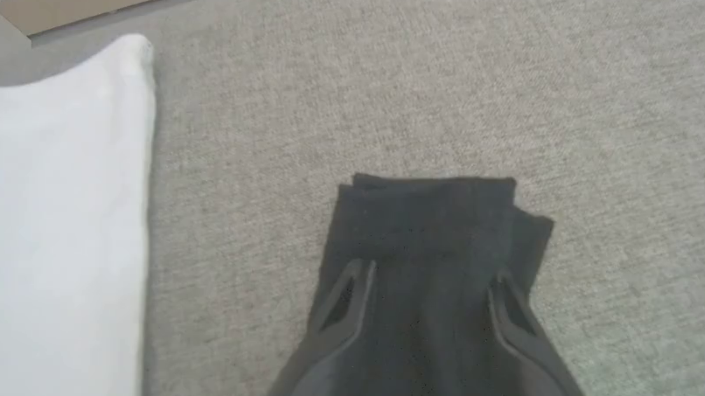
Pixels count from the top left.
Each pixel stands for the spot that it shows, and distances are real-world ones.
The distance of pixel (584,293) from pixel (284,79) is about 4 in.
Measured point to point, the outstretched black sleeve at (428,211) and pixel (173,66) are 4 in apart.
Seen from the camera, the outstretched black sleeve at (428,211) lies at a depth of 5 in.
